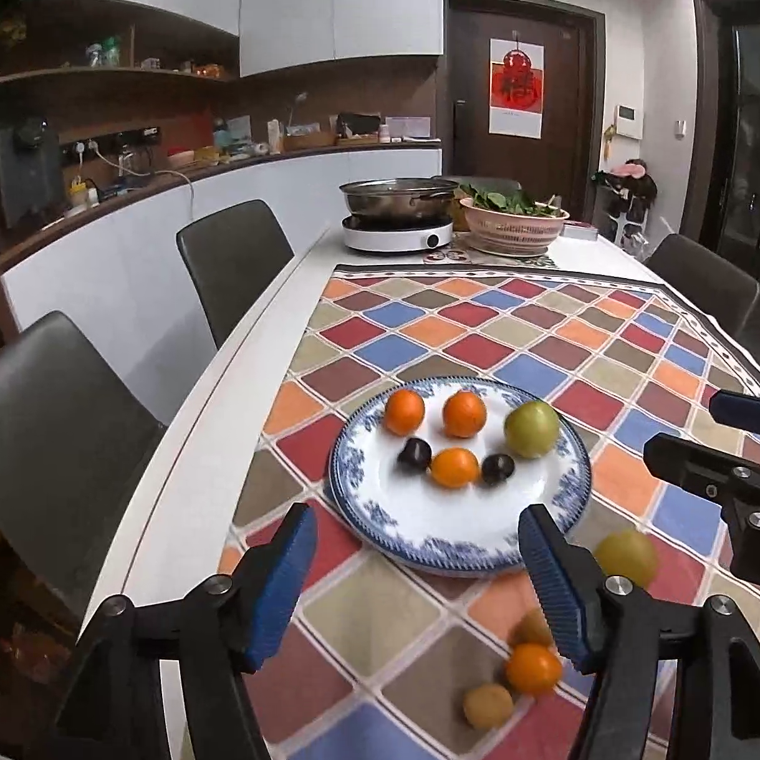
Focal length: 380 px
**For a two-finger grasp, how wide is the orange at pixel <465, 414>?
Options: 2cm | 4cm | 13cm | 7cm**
4cm

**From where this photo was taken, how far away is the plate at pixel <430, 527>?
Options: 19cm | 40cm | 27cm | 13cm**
27cm

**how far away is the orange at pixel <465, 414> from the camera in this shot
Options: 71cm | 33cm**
33cm

